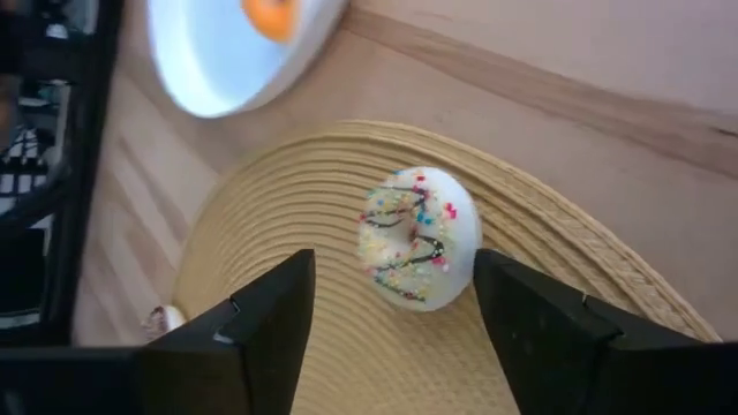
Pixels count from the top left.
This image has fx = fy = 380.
Retreating from the white plate at (226, 69): gripper down or up in the image?
Down.
So if the arm pushes the gripper 3 centimeters forward, do the fingertips end up past the white sprinkled donut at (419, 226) or not? Reply YES or NO.
YES.
is the robot hand on the right or left of the white plate at (226, 69) in this shot?
Right.
With the white plate at (226, 69) as the reference, is the white sprinkled donut to its left or right in the image?
Right.
